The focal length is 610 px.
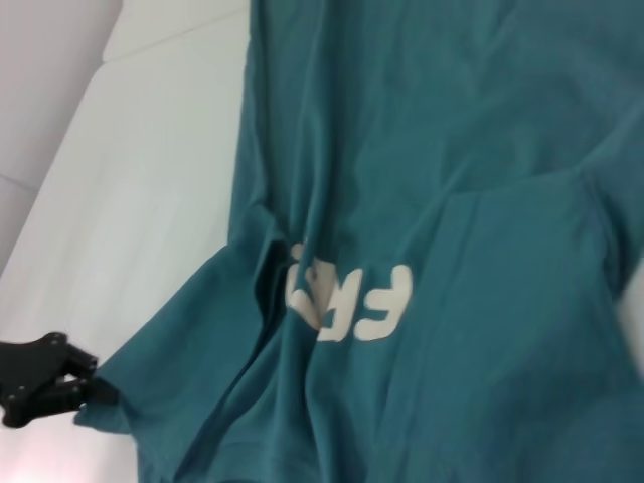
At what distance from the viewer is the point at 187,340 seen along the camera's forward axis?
46.7cm

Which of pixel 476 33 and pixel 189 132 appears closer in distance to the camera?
pixel 476 33

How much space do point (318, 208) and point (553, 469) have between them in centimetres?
22.2

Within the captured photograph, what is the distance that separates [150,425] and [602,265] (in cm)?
32.8

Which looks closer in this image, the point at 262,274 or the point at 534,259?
the point at 534,259

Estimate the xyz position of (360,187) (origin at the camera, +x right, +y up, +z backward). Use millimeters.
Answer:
(23, 39, -422)

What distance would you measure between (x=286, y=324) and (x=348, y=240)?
72mm

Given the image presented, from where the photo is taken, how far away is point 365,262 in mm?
390

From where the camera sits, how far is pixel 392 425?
32.9 centimetres

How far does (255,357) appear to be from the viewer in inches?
16.57

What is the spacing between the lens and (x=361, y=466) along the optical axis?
334 mm

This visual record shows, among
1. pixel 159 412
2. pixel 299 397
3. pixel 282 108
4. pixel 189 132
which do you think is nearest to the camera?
pixel 299 397

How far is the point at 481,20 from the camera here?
406mm

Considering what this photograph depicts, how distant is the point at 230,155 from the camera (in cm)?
56.8

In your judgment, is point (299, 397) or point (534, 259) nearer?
point (534, 259)

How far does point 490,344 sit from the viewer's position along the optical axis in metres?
0.31

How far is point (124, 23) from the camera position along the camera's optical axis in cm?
92.6

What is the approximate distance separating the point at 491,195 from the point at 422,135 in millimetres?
79

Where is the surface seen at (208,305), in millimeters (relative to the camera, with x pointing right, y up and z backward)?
(-92, -48, -473)

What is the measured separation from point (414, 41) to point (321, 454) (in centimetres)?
29.3

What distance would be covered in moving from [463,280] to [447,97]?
0.441ft

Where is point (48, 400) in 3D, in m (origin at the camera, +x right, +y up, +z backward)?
(-0.198, -0.112, -0.437)

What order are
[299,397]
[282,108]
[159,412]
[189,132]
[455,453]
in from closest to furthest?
1. [455,453]
2. [299,397]
3. [159,412]
4. [282,108]
5. [189,132]
